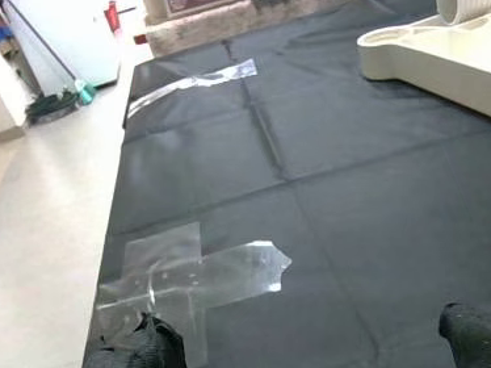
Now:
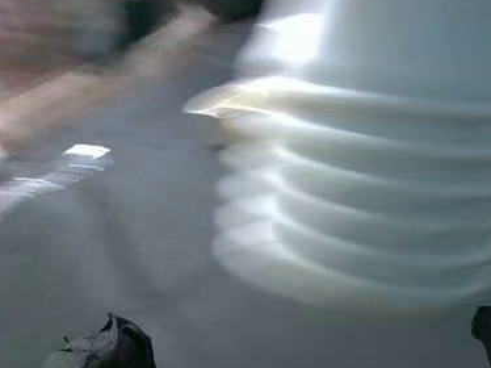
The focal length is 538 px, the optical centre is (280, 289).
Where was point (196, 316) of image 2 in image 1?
[323, 197]
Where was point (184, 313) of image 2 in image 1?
[313, 194]
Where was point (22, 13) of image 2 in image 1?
out of view
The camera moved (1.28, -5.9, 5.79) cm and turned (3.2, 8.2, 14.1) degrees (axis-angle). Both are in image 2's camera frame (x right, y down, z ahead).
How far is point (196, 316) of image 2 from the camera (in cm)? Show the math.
Same point in image 1: (323, 197)
Lens distortion: small
With the camera's turn undone = (323, 197) rotated by (-3.2, -8.2, -14.1) degrees = (227, 229)
Parallax in y = 229 - 316 = -87 px
Pixels from centre = 229 - 289 = -60 px
Depth = (focal length * move down - pixels from centre * move ahead) / parallax = (538 * (-5.9) - (-60) * 5.79) / (-87) = (-3174.2 - (-347.4)) / (-87) = -2826.8 / (-87) = 32.5 cm
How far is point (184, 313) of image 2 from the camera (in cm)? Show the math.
Same point in image 1: (313, 194)
Lens distortion: small
With the camera's turn undone = (313, 194) rotated by (-3.2, -8.2, -14.1) degrees = (216, 228)
Parallax in y = 228 - 313 = -85 px
Pixels from centre = 228 - 289 = -61 px
Depth = (focal length * move down - pixels from centre * move ahead) / parallax = (538 * (-5.9) - (-61) * 5.79) / (-85) = (-3174.2 - (-353.19)) / (-85) = -2821.01 / (-85) = 33.2 cm
